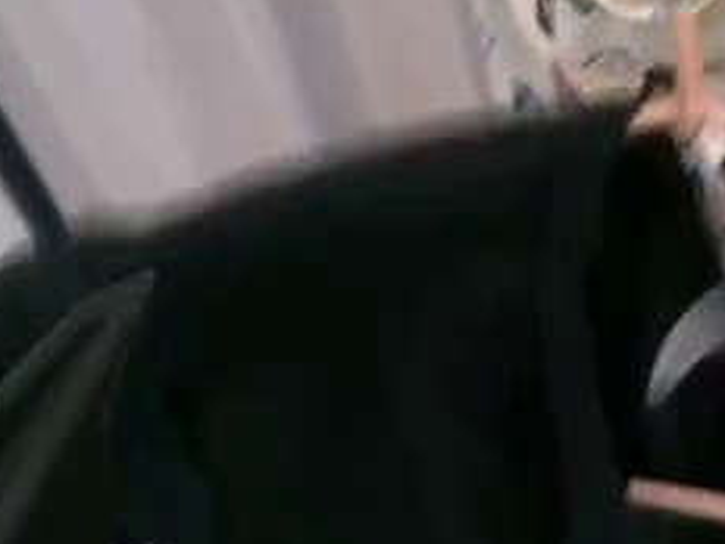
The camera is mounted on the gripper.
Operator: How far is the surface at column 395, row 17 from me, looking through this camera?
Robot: 1.32 meters.
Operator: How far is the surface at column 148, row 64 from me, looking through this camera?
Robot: 1.28 meters.
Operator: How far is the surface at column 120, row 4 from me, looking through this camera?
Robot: 1.22 meters.
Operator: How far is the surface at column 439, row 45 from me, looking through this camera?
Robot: 1.37 meters.
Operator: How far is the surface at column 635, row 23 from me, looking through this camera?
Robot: 0.59 meters.
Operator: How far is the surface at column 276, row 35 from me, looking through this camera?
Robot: 1.30 meters.
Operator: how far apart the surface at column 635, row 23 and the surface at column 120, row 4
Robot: 0.78 meters.
